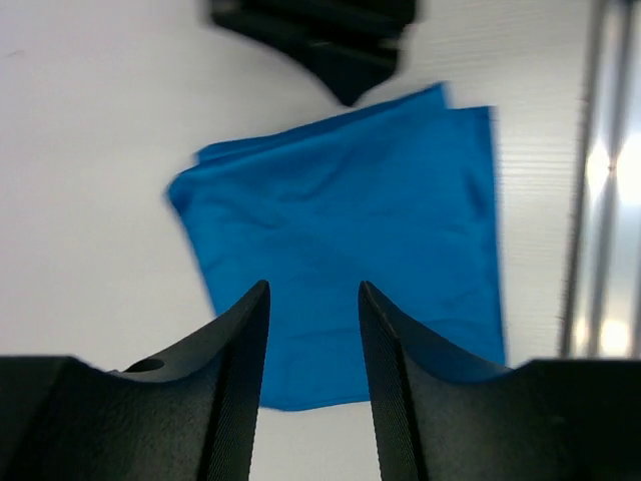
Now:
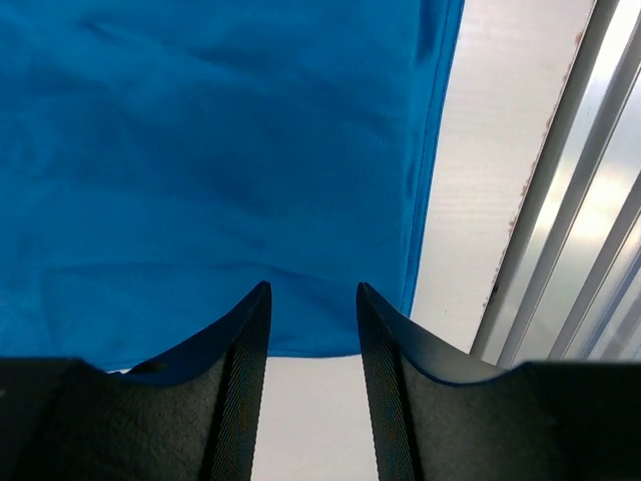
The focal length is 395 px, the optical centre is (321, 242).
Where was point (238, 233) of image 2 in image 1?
hidden
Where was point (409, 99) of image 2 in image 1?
[491, 248]
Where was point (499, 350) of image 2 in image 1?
hidden
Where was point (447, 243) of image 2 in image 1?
[525, 331]
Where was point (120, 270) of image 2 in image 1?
[326, 341]
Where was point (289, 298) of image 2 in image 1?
hidden
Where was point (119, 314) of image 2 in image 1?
[319, 370]
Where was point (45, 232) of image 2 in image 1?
[292, 317]
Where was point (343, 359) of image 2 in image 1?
hidden
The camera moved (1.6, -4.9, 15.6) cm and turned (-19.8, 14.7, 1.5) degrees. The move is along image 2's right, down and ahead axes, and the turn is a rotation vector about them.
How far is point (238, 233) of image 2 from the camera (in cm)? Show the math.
Same point in image 1: hidden, so can't triangulate
Depth by eye ≈ 19.2 cm
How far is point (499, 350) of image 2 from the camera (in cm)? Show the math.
Same point in image 1: hidden, so can't triangulate
Depth by eye ≈ 23.7 cm
